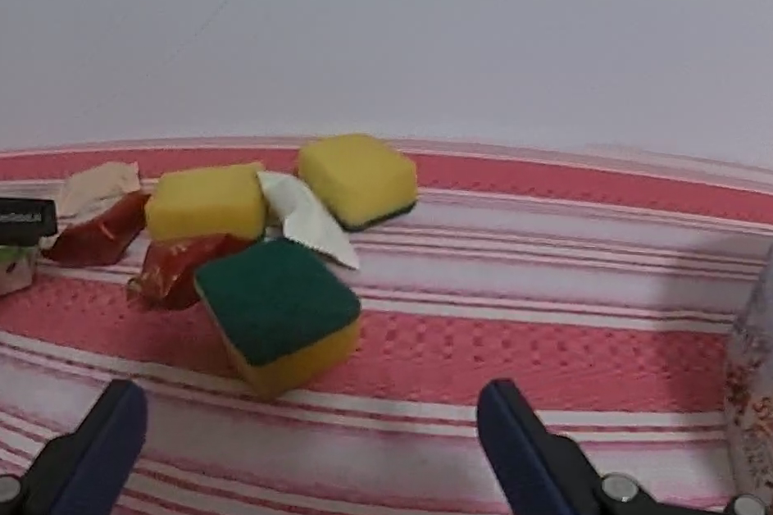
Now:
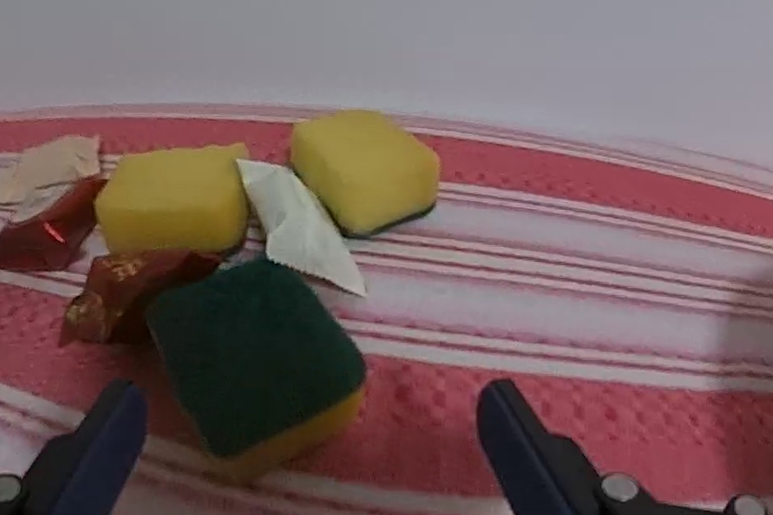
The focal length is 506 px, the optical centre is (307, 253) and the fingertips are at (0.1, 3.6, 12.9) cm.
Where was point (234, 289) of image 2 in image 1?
[261, 259]
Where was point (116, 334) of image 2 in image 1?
[172, 295]
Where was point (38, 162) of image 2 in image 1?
[85, 183]
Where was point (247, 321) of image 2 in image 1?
[272, 278]
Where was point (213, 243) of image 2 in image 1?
[242, 232]
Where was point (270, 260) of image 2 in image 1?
[286, 238]
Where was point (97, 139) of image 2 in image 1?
[135, 165]
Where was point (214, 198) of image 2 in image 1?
[241, 198]
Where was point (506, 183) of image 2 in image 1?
[476, 186]
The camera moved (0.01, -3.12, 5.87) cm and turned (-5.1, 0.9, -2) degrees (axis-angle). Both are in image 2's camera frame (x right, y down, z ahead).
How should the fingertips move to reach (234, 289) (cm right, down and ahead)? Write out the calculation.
Same point in image 1: (261, 259)
Lens distortion: small
With the camera's turn undone = (261, 259) rotated by (5.1, -0.9, 2) degrees = (253, 212)
Shift in y = 212 − 289 = -77 px
Pixels from centre = 212 − 253 = -41 px
Depth = (focal length × move down − pixels from centre × move ahead) / shift = (506 × (-3.12) − (-41) × 5.87) / (-77) = (-1578.72 − (-240.67)) / (-77) = -1338.05 / (-77) = 17.4 cm
Right of the camera = (x − centre x) × depth / focal length = (234 − 307) × 17.4 / 506 = -2.5 cm
Down from the camera = (y − centre y) × depth / focal length = (289 − 253) × 17.4 / 506 = 1.2 cm
From the fingertips = (right, down, depth) − fingertips = (-2.5, 1.2, 17.4) − (0.1, 3.6, 12.9) = (-2.6, -2.4, 4.5) cm
Between the fingers? no
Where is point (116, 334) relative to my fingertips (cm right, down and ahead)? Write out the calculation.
Same point in image 1: (172, 295)
Lens distortion: small
With the camera's turn undone = (172, 295) rotated by (5.1, -0.9, 2) degrees = (163, 245)
Shift in y = 245 − 334 = -89 px
Pixels from centre = 245 − 253 = -8 px
Depth = (focal length × move down − pixels from centre × move ahead) / shift = (506 × (-3.12) − (-8) × 5.87) / (-89) = (-1578.72 − (-46.96)) / (-89) = -1531.76 / (-89) = 17.2 cm
Right of the camera ≈ -6.9 cm
Down from the camera ≈ 2.9 cm
From the fingertips = (right, down, depth) − fingertips = (-6.9, 2.9, 17.2) − (0.1, 3.6, 12.9) = (-7.0, -0.7, 4.3) cm
Between the fingers? no
